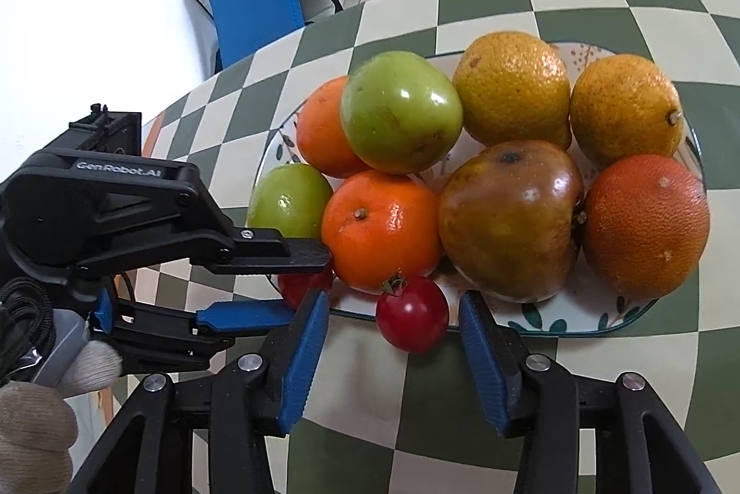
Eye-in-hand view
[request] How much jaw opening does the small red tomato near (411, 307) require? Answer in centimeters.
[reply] About 2.9 centimeters, judging by the image.
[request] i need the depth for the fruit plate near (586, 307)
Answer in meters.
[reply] It's 0.123 meters away.
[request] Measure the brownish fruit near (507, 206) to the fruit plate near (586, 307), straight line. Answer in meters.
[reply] Straight line: 0.064 meters.
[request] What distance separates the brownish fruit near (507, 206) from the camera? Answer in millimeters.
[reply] Its depth is about 107 millimeters.
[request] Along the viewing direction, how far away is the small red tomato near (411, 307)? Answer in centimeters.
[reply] Depth: 12.5 centimeters.
